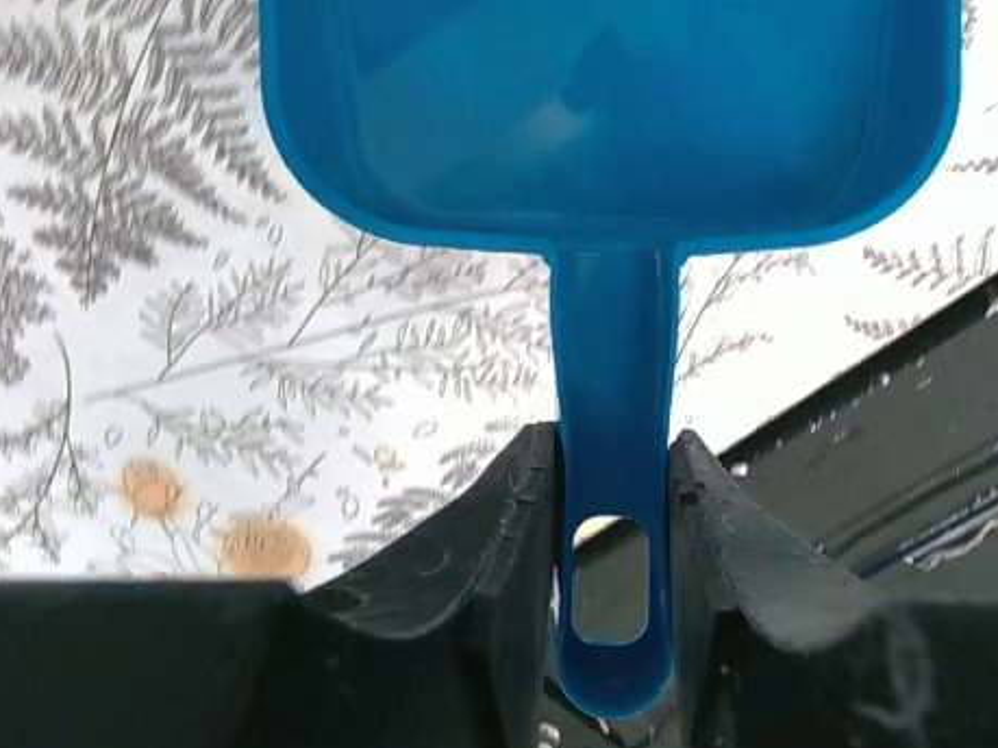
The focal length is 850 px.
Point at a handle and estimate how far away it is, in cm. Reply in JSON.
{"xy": [614, 301], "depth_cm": 13.9}
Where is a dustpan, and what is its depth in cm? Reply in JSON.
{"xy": [605, 40], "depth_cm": 15.2}
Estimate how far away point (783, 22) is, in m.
0.153
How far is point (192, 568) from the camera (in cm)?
27.1
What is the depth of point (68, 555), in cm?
26.7
